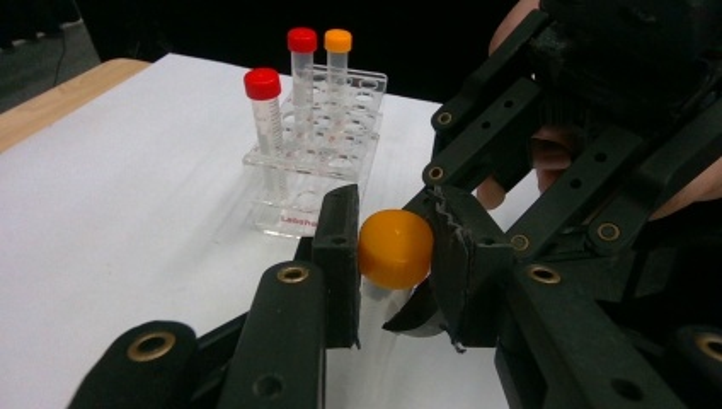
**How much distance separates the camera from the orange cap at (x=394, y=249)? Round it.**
Its depth is about 9 centimeters.

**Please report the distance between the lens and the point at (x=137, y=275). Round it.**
26 centimeters, roughly.

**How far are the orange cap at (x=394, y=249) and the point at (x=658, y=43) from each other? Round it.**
9 centimeters

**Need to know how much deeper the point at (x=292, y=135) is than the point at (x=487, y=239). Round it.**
About 20 centimeters further away.

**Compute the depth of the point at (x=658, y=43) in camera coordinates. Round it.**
Looks like 10 centimeters.

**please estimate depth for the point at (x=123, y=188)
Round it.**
32 centimeters from the camera.

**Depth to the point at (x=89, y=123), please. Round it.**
About 39 centimeters from the camera.

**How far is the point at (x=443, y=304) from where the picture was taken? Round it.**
Depth: 8 centimeters.

